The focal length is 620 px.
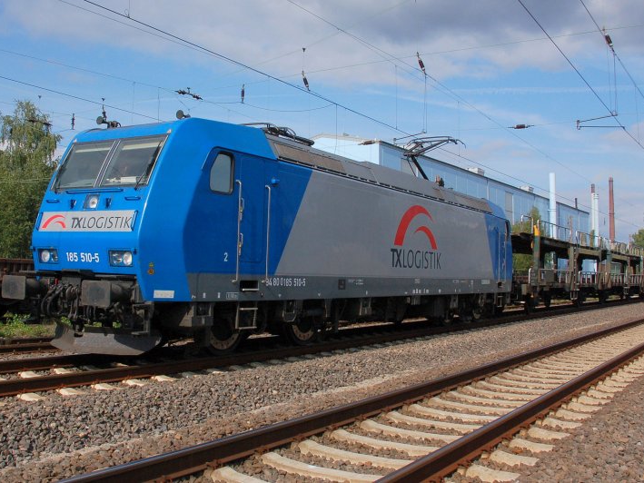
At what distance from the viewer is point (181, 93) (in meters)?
16.5

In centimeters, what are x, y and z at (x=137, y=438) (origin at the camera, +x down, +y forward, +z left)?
(192, 596, 179)

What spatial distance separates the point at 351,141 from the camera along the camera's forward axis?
4897cm

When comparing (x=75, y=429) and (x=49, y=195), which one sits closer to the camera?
(x=75, y=429)

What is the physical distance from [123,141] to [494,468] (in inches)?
279

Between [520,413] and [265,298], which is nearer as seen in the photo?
[520,413]

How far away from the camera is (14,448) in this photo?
17.7 feet

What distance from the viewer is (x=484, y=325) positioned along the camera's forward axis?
18781 millimetres

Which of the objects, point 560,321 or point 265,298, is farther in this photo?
point 560,321

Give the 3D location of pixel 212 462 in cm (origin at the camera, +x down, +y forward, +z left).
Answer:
(176, 490, 87)

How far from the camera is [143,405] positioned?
270 inches

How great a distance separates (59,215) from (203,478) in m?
6.08

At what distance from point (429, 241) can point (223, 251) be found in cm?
755

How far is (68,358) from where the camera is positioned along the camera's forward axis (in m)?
9.43

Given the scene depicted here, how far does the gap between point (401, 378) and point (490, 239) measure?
436 inches

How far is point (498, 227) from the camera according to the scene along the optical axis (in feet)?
67.7

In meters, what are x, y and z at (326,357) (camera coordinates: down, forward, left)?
(2.10, 11.22, -0.08)

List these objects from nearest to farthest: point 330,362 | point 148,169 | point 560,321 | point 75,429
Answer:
point 75,429 < point 148,169 < point 330,362 < point 560,321

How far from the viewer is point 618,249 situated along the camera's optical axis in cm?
4200

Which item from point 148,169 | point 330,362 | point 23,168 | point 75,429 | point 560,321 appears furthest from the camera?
point 23,168

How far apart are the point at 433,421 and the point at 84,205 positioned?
19.4 ft

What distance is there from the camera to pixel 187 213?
8.80 m

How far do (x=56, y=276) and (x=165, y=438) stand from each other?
452cm
